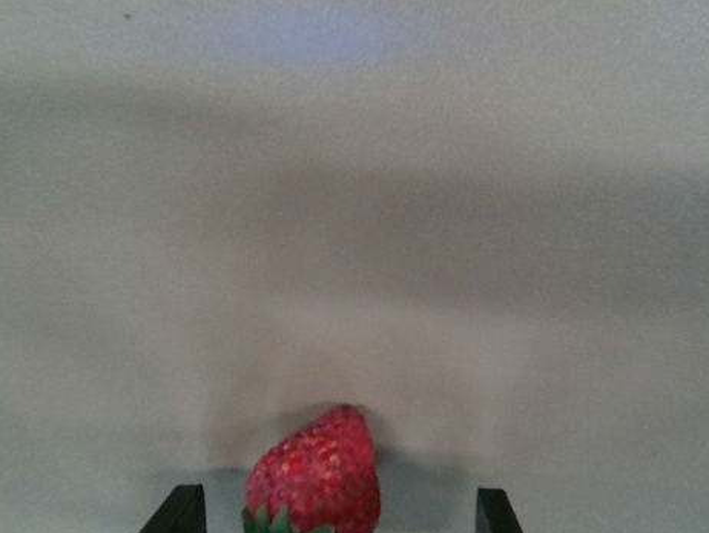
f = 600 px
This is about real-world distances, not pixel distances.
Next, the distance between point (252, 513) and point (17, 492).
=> Straight line: 2.9 inches.
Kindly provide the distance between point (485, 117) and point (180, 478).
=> roughly 4.7 inches
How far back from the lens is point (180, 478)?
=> That's 6.2 inches.
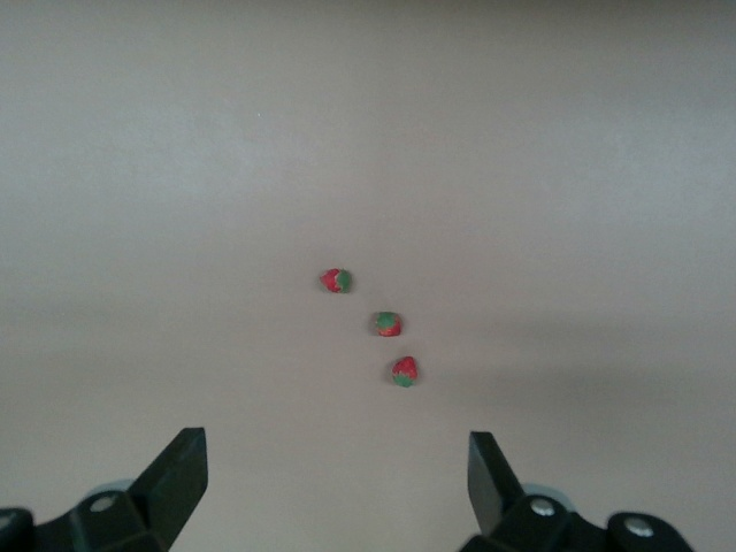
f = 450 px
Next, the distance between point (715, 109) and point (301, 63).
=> Straight line: 19.7 inches.
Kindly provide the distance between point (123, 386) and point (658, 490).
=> roughly 29.2 inches
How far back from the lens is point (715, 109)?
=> That's 20.7 inches.
